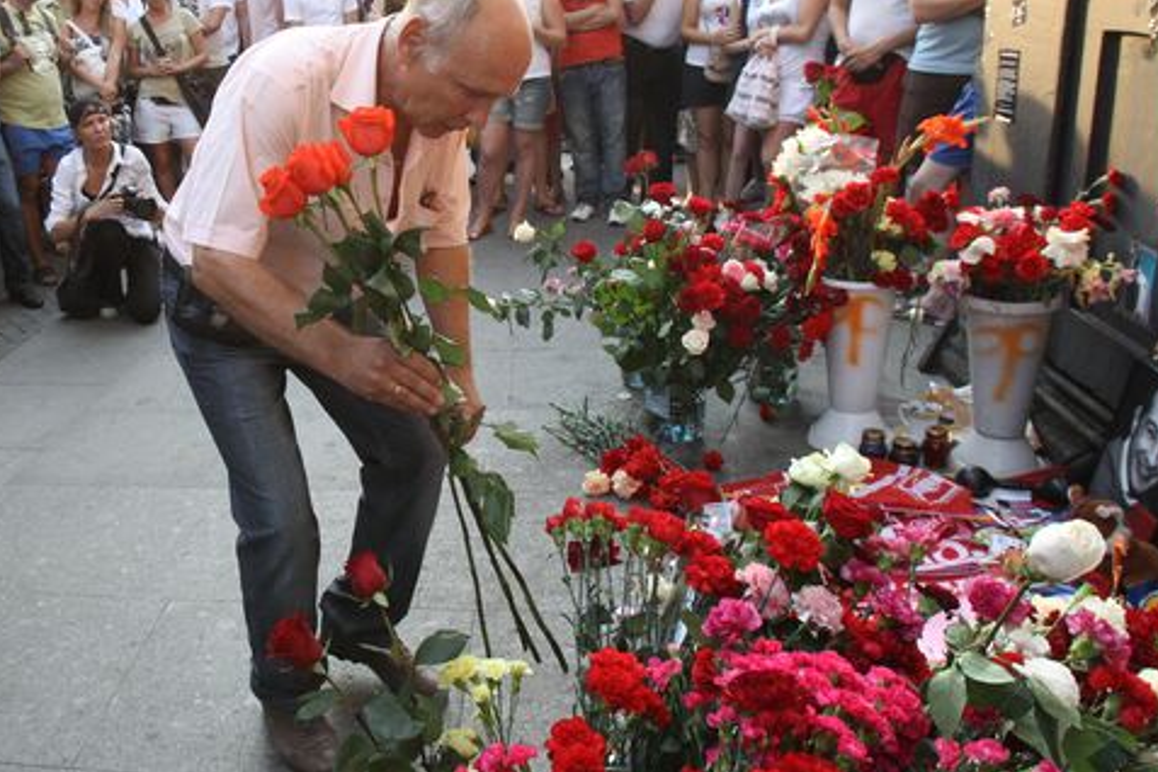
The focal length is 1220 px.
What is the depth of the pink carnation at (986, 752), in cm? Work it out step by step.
Edges: (963, 749), (1010, 754)
Physical span ~ 5.4 cm
Span in the image = sqrt((1010 - 963)**2 + (754 - 749)**2) = 47 px
Distance = focal length * physical span / span in the image = 1220 * 5.4 / 47 = 140.2 cm
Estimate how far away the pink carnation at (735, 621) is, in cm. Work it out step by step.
Edges: (702, 623), (762, 623)
Physical span ~ 7.8 cm
Span in the image = 762 - 702 = 60 px
Distance = focal length * physical span / span in the image = 1220 * 7.8 / 60 = 158.6 cm
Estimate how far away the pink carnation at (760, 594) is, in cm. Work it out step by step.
Edges: (746, 565), (785, 615)
Physical span ~ 9.2 cm
Span in the image = sqrt((785 - 746)**2 + (615 - 565)**2) = 63 px
Distance = focal length * physical span / span in the image = 1220 * 9.2 / 63 = 178.2 cm
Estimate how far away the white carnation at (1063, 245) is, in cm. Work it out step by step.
Edges: (1041, 250), (1089, 250)
Physical span ~ 14.4 cm
Span in the image = 1089 - 1041 = 48 px
Distance = focal length * physical span / span in the image = 1220 * 14.4 / 48 = 366.0 cm
